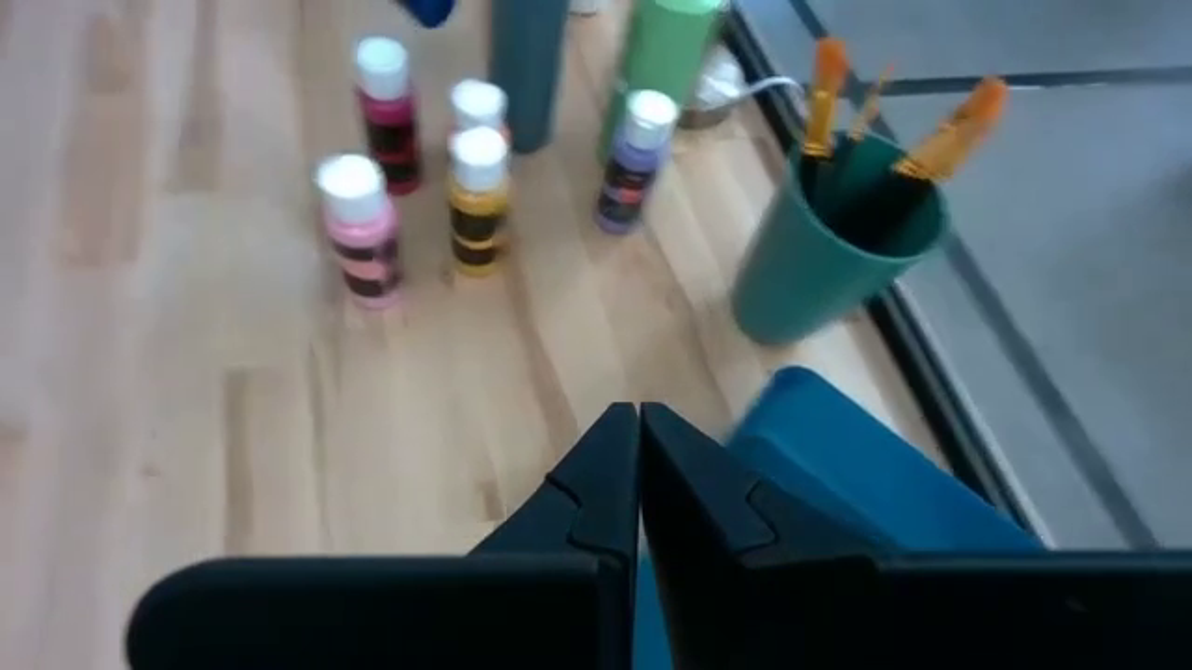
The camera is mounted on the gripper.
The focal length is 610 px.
### Where should a highlight box go to cover the cup, left or right?
right

### A scan reads the image's pixels row by row starting from the top. Which does it reach first, the cup or the pink bottle @ column 382, row 58?
the pink bottle

### If a cloth were dragged sideways across the view toward the right, which would be the final one it met, the cup or the pink bottle @ column 382, row 58?
the cup

### Suppose two copies of the pink bottle @ column 382, row 58 slid sideways at the same speed in opposite directions. Which way, right or left, is the one that exits the photo first going?
left

